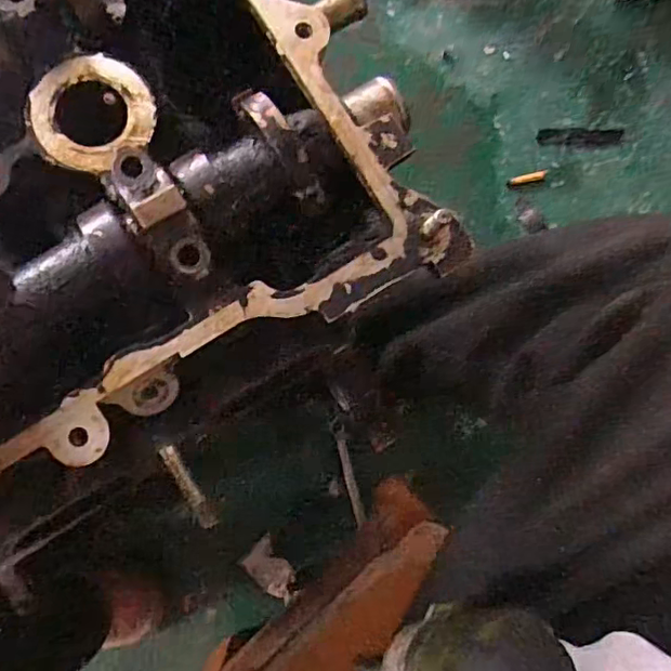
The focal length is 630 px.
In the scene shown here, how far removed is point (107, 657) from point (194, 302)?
690mm

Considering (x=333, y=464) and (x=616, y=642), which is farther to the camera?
(x=333, y=464)

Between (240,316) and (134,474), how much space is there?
55.3 centimetres

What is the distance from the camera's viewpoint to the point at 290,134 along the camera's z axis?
19.5cm

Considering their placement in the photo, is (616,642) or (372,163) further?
(616,642)

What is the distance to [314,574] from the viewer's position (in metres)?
0.73

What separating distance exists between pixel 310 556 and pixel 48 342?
1.949 ft

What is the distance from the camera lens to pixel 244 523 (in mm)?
746

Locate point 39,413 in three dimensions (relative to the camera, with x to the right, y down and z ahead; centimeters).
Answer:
(-9.8, 2.6, 20.7)

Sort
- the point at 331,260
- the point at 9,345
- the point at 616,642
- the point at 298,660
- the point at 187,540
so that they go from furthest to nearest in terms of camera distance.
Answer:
the point at 187,540 > the point at 298,660 > the point at 616,642 > the point at 331,260 > the point at 9,345

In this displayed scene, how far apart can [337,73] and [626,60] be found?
13.63 inches

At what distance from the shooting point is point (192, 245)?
196 millimetres

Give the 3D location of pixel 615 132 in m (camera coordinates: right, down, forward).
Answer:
(0.335, -0.243, 0.751)

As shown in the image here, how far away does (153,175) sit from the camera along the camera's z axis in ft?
0.65

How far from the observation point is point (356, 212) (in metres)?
0.22

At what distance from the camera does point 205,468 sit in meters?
0.74

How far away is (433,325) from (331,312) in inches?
12.31

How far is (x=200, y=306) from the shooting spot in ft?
0.71

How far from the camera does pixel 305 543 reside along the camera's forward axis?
73.7cm

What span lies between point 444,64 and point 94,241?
0.67m

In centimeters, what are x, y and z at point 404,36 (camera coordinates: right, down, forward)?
(8.4, -36.5, 76.5)

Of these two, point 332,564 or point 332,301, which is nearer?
point 332,301

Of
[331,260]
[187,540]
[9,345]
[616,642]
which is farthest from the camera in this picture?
[187,540]
